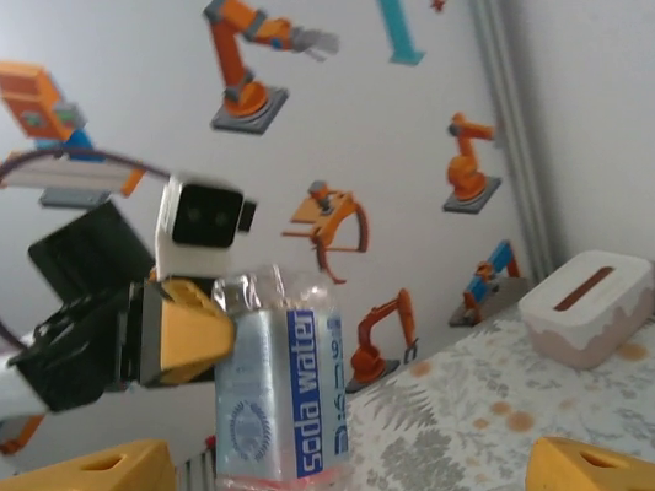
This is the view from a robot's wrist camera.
(1) is the gripper right of the bottle at column 278, row 410
Answer yes or no.
Solution: yes
(2) Would a 200mm advance of the TCP along its approach vector fall short of the bottle at column 278, row 410? Answer yes or no.
Solution: no
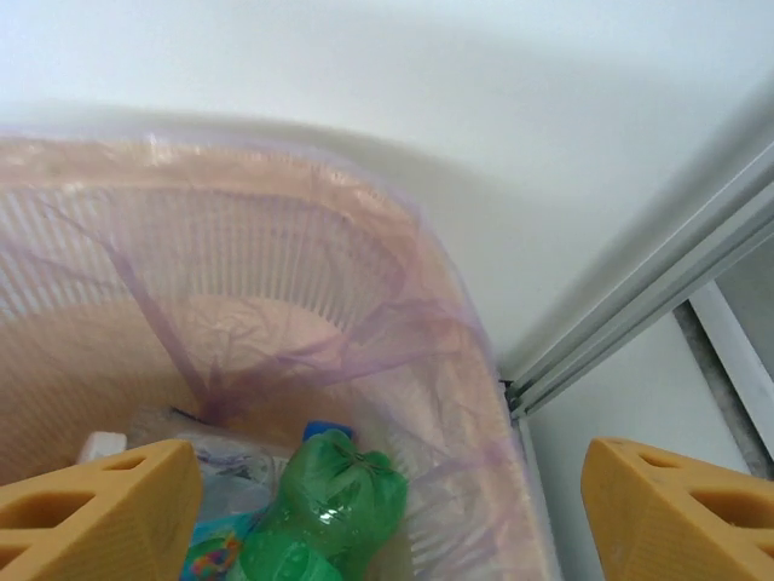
(3) is the gripper right of the green bottle at column 327, row 508
Answer yes or no.
Solution: yes
(4) Would a 200mm advance of the TCP along its approach vector fall short of the green bottle at column 327, row 508? Answer yes or no.
Solution: no
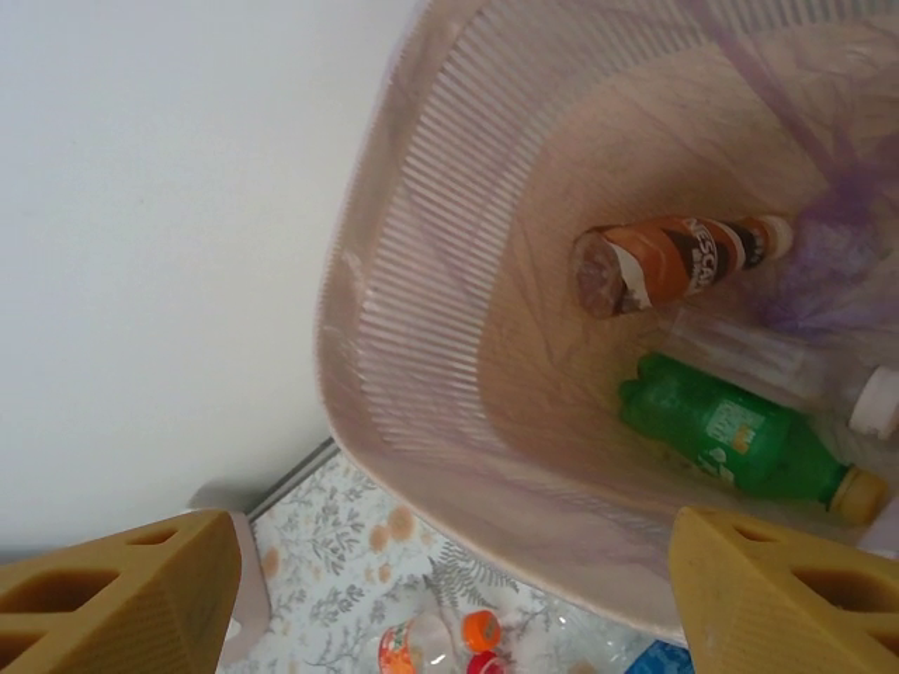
(5) is the gripper right of the brown bottle at column 674, row 260
Answer yes or no.
Solution: no
(6) Would a 600mm advance of the TCP along its approach vector fall short of the brown bottle at column 674, row 260? Answer yes or no.
Solution: no
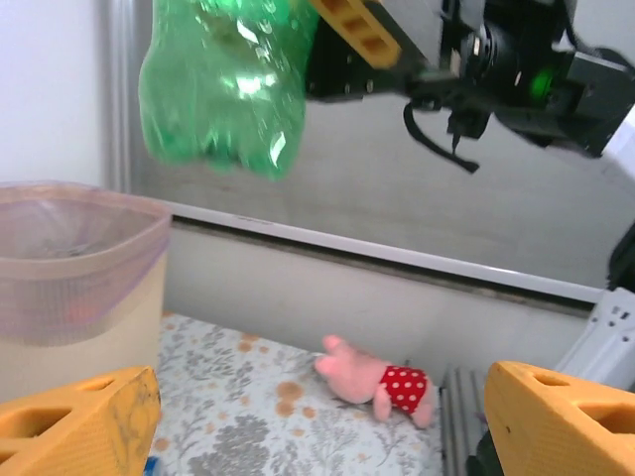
(7) is the gripper right of the bin at column 79, row 288
Answer yes or no.
Solution: yes
(8) Would a 50mm advance of the TCP along its approach vector fall short of the green bottle at column 223, row 84? Answer yes or no.
Solution: yes
